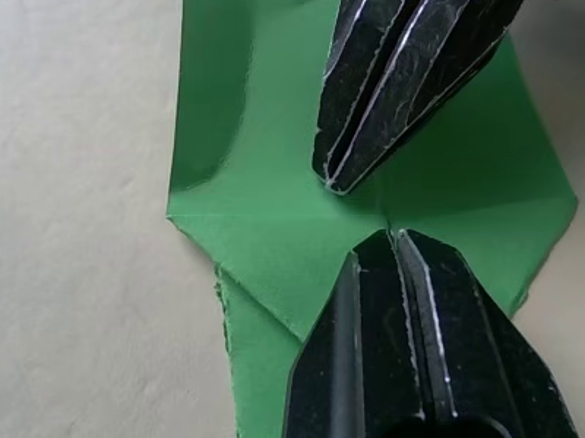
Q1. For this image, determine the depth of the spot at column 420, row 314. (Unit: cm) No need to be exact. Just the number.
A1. 7

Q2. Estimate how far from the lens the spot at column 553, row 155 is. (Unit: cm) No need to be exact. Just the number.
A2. 12

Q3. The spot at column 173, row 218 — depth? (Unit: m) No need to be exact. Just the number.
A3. 0.11

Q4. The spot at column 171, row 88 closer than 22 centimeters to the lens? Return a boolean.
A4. true

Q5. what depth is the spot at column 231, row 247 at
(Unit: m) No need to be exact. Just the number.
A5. 0.11

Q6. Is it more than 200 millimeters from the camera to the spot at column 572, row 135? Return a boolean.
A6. false

